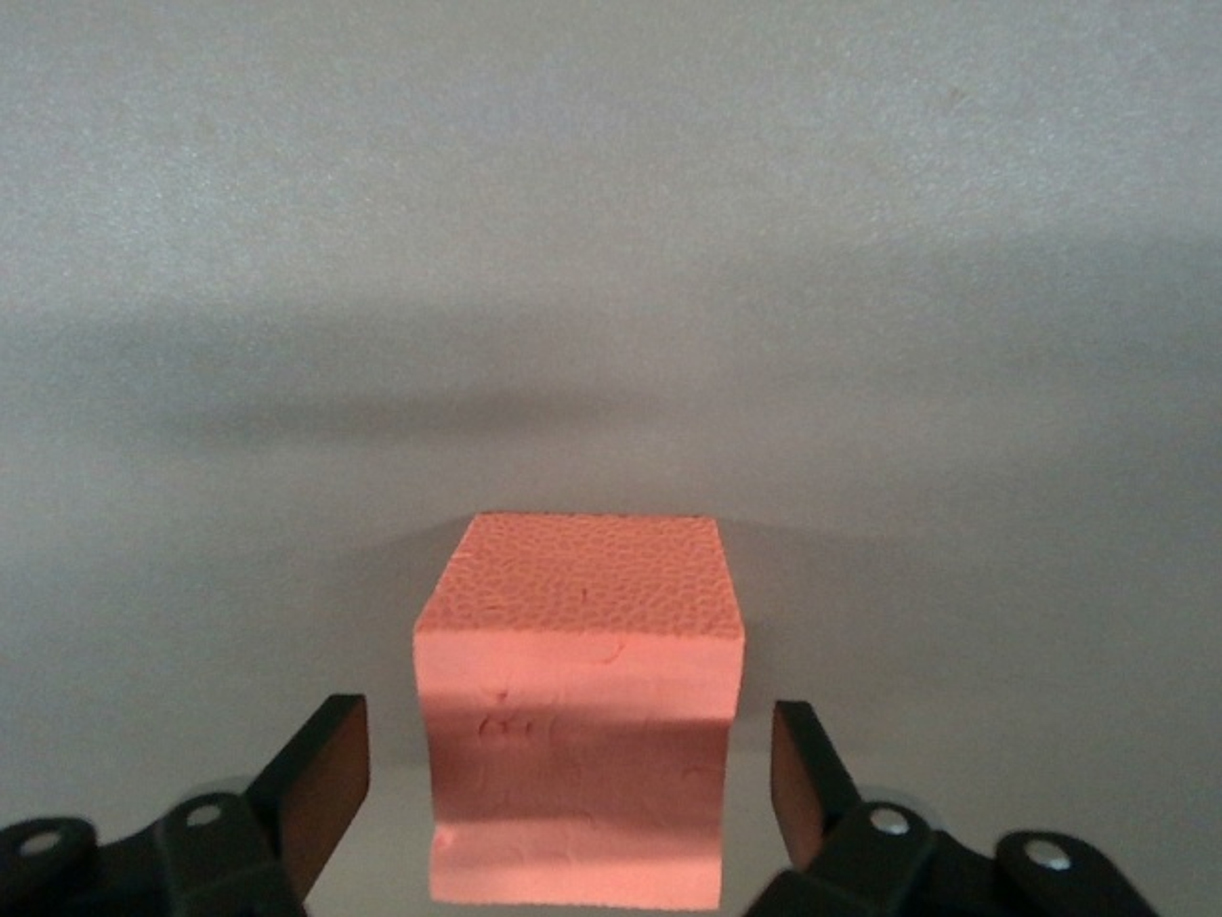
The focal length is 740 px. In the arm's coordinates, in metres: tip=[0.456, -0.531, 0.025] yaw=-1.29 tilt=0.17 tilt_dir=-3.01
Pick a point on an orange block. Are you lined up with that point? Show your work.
Orange block: pixel (573, 707)
Where the gripper would land: (570, 746)
Offset right in the image ≈ 0.004 m
Offset up in the image ≈ 0.026 m
Image right, in the arm's axes = (cos(yaw), sin(yaw)) = (cos(-1.29), sin(-1.29)) = (0.277, -0.961)
Image up, in the arm's axes = (-sin(yaw), cos(yaw)) = (0.961, 0.277)
Move = offset right × image right + offset up × image up = 0.004 × (0.277, -0.961) + 0.026 × (0.961, 0.277) = (0.026, 0.003) m
Goal = tip + move = (0.456, -0.531) + (0.026, 0.003) = (0.482, -0.528) m
Length of the move = √(0.026² + 0.003²) = 0.026 m
Lined up (within 0.02 m)? 0.026 ≥ 0.02, so no
